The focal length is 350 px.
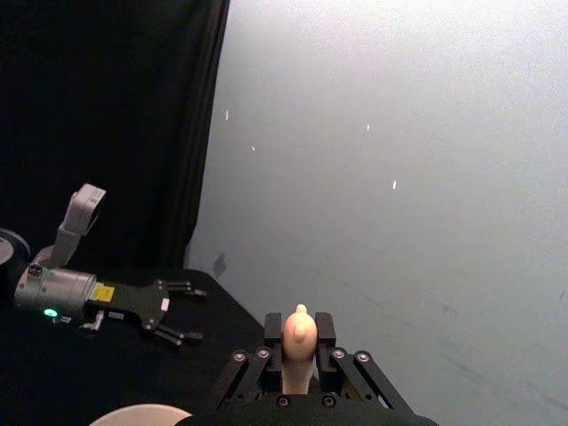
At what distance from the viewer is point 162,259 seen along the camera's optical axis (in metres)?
1.076

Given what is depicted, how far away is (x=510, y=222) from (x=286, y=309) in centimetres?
43.9

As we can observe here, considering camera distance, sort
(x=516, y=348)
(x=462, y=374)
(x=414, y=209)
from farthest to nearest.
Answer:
(x=414, y=209), (x=462, y=374), (x=516, y=348)

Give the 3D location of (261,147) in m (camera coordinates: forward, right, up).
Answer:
(0.828, -0.049, 0.155)

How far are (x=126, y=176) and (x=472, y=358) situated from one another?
0.933 metres

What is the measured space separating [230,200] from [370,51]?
50.7cm

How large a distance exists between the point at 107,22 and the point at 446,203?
915 mm

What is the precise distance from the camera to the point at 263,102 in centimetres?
83.6

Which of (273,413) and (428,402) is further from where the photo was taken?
(428,402)

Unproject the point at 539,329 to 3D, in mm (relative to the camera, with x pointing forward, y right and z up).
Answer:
(365, 271, -123)

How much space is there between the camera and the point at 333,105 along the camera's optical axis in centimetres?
64.4

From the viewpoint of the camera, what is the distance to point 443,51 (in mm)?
477

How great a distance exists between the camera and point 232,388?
13.3 centimetres

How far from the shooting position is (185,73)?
102.3 centimetres

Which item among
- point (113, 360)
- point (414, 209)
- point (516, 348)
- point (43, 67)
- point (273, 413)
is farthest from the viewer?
point (43, 67)

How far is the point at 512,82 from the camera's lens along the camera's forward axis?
405mm

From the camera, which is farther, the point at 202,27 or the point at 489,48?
the point at 202,27

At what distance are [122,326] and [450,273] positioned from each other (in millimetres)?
553

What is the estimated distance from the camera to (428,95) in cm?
49.1

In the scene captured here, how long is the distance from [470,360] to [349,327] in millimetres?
193

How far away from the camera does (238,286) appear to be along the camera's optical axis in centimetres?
85.8

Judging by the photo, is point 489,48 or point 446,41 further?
point 446,41

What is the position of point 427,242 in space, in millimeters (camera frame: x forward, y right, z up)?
(475, 198, -40)
